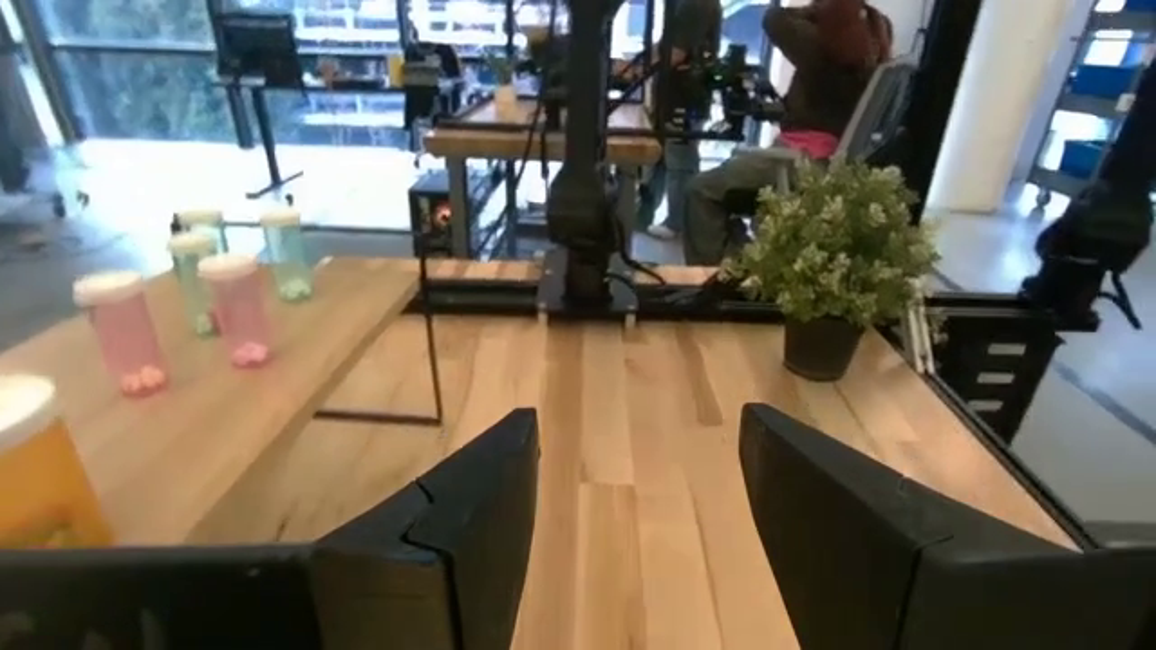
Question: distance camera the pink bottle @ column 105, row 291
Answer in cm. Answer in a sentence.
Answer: In this image, the depth of the pink bottle @ column 105, row 291 is roughly 27.7 centimetres.

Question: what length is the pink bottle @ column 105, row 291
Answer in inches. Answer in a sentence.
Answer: The longest visible dimension of the pink bottle @ column 105, row 291 is 2.5 inches.

